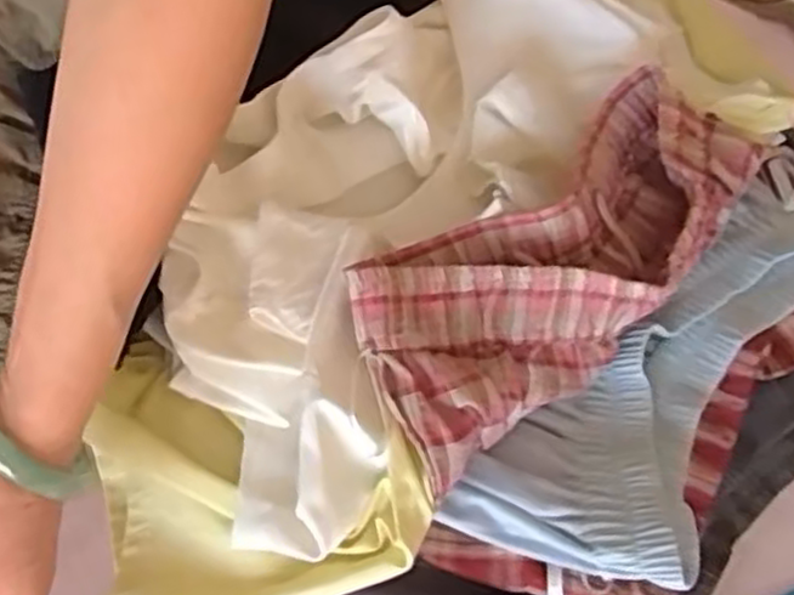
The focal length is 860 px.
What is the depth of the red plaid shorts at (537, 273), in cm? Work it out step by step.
Opposite edges: (395, 417), (748, 140)
True span ~ 26.6 cm
Span in pixels = sqrt((748 - 395)**2 + (417 - 140)**2) = 449 px
Distance from the camera = focal length * true span / span in pixels = 860 * 26.6 / 449 = 50.9 cm
